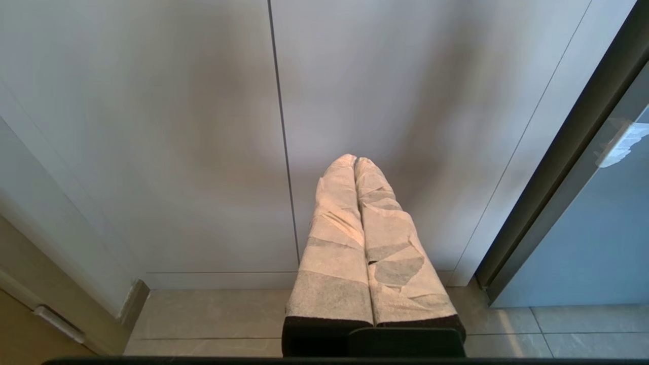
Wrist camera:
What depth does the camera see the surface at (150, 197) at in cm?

It's about 68.7 cm away.

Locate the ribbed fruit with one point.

No ribbed fruit in view, so I can't say.

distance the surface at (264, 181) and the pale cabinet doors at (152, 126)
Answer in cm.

About 22.5 cm.

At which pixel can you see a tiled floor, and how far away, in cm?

(213, 314), 93.3 cm

